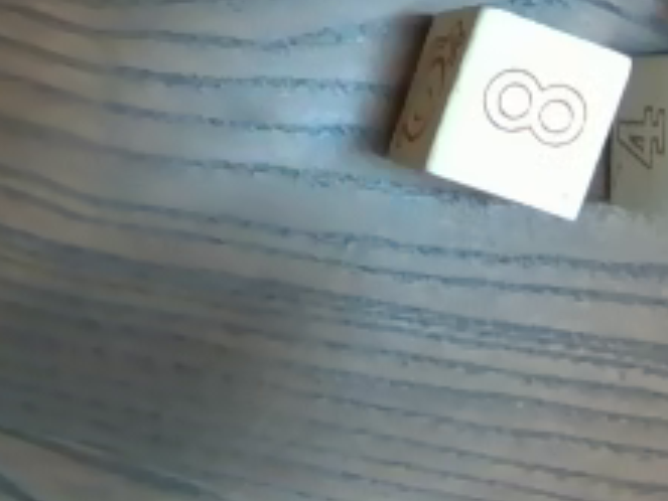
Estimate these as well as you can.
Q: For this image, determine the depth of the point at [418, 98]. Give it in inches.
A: 7.3 in
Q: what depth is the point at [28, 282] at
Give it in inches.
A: 7.4 in
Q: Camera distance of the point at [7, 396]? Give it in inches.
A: 7.5 in
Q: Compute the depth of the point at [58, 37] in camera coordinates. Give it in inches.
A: 7.2 in
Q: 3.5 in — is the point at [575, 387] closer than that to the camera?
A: No
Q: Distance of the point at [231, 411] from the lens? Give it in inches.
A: 7.9 in
